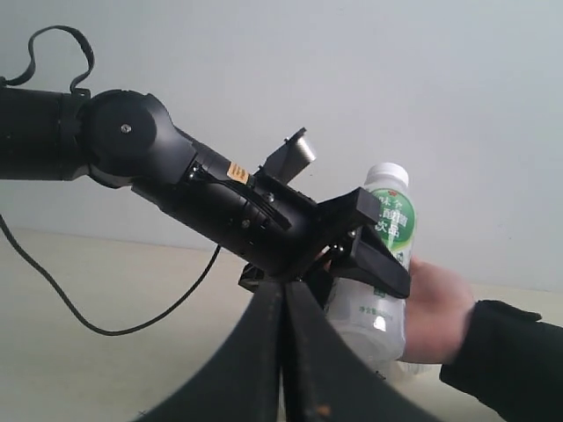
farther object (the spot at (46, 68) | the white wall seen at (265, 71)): The spot at (46, 68)
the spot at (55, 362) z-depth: 50 cm
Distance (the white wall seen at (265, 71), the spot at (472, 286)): 44 cm
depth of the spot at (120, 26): 71 cm
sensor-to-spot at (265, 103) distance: 67 cm
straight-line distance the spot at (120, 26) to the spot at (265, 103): 28 cm
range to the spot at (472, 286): 64 cm
